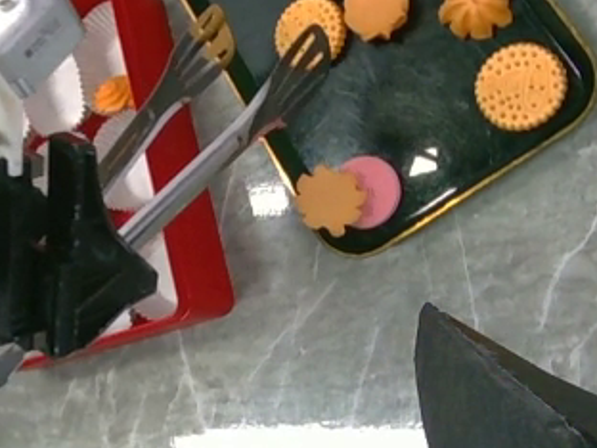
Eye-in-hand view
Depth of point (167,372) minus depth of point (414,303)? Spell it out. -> seven centimetres
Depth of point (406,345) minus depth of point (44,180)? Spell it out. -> fifteen centimetres
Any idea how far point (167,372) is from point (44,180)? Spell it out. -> twenty-six centimetres
